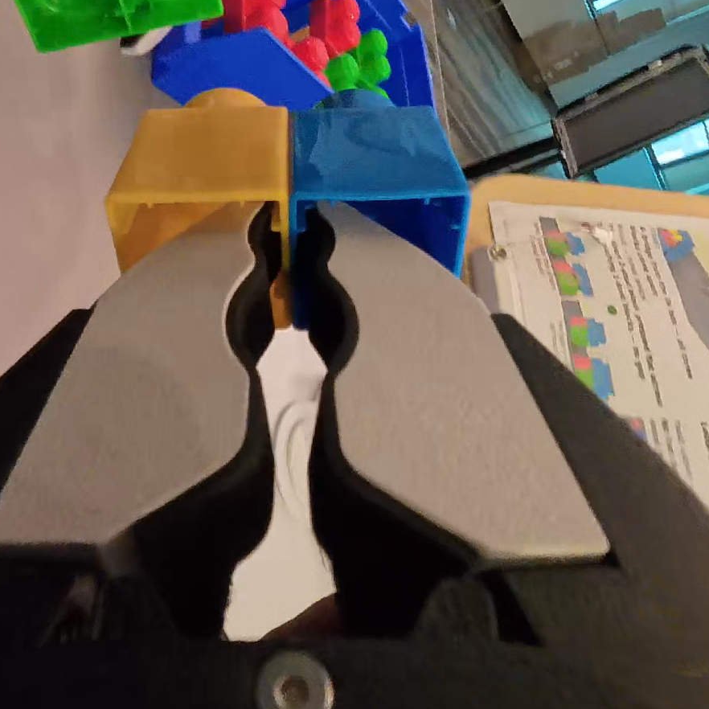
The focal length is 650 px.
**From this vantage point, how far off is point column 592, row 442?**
8.2 cm

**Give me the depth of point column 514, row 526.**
7.3 cm

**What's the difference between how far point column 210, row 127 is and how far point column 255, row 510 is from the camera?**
4.4 cm

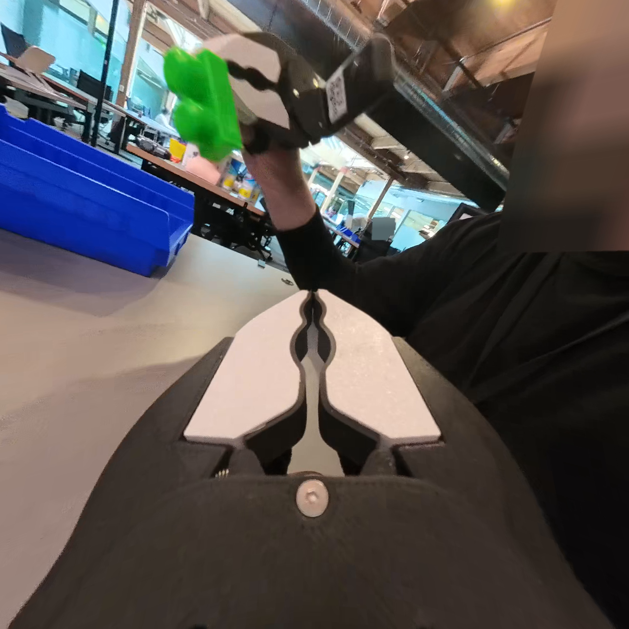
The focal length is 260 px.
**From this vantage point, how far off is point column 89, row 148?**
44.4 cm

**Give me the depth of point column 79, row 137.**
371.4 cm

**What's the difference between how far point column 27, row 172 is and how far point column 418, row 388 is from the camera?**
21.1 cm

